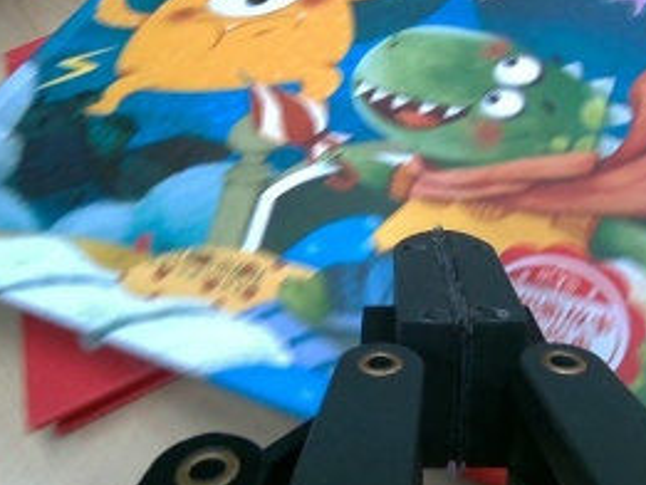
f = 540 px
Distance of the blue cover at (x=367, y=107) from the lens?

The camera is 14.9 cm from the blue cover at (x=367, y=107).

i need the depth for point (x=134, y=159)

The camera is 16.2 cm from point (x=134, y=159).

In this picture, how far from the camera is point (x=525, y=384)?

It's about 6.4 cm away.

